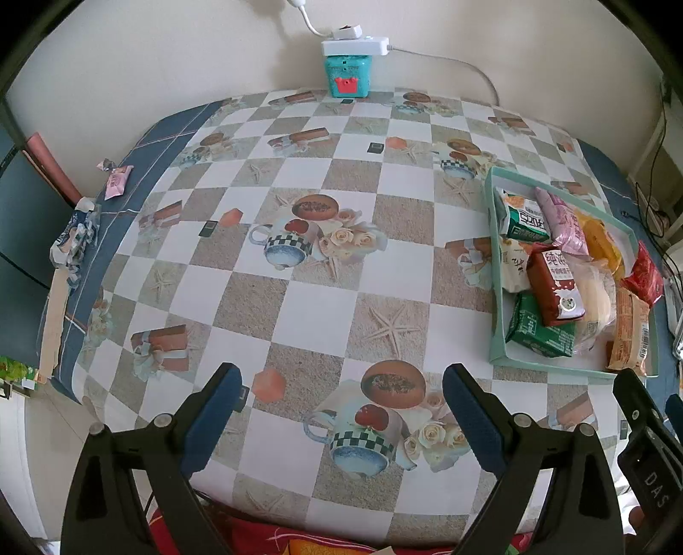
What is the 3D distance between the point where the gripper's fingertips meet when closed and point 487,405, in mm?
76

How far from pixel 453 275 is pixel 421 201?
9.6 cm

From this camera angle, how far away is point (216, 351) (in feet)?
0.728

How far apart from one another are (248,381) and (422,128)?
40.8 cm

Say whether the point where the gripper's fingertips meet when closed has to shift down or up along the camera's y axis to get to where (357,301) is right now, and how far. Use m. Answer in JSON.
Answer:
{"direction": "up", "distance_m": 0.028}

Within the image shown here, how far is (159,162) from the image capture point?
382mm

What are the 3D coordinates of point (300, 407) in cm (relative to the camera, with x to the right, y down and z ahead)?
(-3.2, 9.2, 19.6)

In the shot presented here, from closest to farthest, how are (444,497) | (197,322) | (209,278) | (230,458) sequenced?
1. (444,497)
2. (230,458)
3. (197,322)
4. (209,278)

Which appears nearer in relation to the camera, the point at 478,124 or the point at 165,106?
the point at 478,124

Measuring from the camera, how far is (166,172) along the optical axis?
1.177ft

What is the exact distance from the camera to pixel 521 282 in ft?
0.654

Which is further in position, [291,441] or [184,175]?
[184,175]

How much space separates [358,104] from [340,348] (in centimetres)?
41.5

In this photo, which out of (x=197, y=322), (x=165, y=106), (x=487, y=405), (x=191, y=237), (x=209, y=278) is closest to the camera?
(x=487, y=405)

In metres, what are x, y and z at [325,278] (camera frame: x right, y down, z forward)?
(-0.014, -0.014, 0.243)

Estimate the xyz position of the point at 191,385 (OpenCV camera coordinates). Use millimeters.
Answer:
(-141, 87, 209)

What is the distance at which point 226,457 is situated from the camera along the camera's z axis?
7.04 inches

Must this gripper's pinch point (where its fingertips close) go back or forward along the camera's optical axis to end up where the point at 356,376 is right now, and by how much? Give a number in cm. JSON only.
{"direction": "forward", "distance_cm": 7.4}

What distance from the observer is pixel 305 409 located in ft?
0.640

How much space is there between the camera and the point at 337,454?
6.97 inches

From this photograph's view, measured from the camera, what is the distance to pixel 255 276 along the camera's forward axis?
25.1cm

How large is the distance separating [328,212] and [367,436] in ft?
0.728

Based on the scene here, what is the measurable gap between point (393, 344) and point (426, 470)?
110 mm

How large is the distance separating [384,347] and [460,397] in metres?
0.122

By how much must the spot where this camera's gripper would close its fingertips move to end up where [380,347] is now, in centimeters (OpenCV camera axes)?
(3.4, 1.0, 8.2)

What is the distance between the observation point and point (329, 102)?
1.274ft

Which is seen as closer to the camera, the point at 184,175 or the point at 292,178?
the point at 292,178
